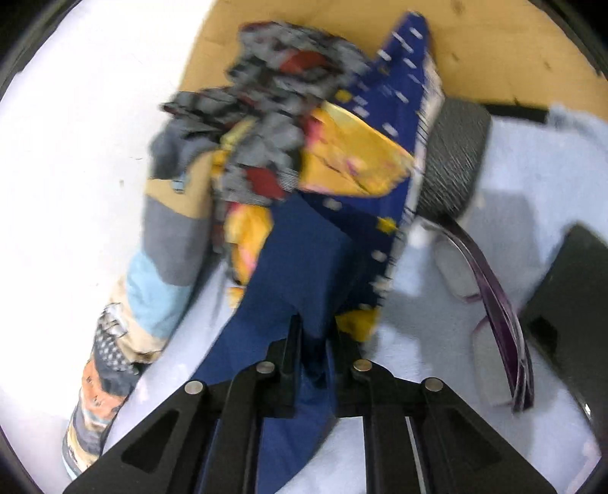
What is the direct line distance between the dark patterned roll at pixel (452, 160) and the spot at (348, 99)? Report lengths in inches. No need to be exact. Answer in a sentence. The spot at (348, 99) lies at a distance from the dark patterned roll at pixel (452, 160) of about 4 inches.
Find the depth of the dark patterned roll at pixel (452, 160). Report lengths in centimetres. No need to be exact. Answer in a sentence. The camera is separated from the dark patterned roll at pixel (452, 160) by 15 centimetres.
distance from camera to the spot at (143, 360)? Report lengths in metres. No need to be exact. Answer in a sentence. From where the picture was taken, the spot at (143, 360) is about 0.36 metres away.
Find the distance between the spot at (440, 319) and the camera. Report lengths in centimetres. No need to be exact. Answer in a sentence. The camera sees the spot at (440, 319) at a depth of 13 centimetres.
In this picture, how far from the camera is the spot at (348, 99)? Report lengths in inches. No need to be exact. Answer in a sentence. Looking through the camera, the spot at (348, 99) is about 7 inches away.
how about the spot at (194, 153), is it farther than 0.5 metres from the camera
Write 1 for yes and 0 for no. 0
